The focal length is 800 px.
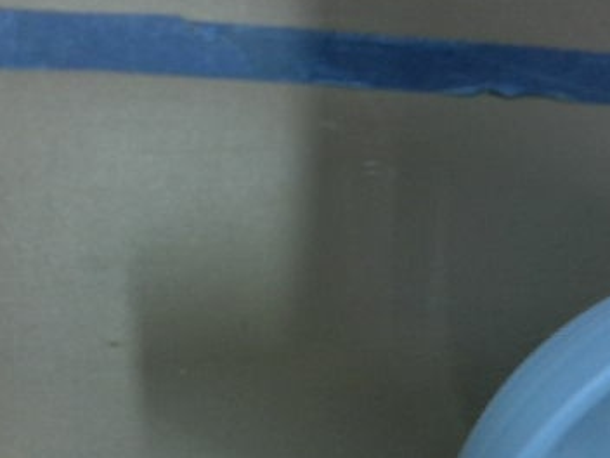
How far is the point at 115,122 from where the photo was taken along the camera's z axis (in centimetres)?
15.7

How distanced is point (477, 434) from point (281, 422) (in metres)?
0.043

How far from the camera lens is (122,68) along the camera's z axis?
15.4 centimetres

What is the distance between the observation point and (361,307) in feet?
0.549

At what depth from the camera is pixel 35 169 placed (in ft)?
0.517

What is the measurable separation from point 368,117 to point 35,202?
0.066 m

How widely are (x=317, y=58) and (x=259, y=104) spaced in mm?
14

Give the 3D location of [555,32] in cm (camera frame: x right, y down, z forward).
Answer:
(4.9, -3.8, 15.7)

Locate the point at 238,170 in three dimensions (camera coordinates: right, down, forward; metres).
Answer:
(-0.013, -0.011, 0.160)

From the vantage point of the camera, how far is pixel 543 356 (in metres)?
0.158

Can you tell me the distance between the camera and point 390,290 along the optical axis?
6.57 inches

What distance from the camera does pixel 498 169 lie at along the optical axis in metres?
0.162

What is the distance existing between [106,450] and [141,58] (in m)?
0.082

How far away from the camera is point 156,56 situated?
6.08 inches

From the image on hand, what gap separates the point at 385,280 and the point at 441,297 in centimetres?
1.3

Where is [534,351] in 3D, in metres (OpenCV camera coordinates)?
(0.050, 0.026, 0.171)

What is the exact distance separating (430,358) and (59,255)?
0.259ft

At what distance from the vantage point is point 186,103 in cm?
15.6
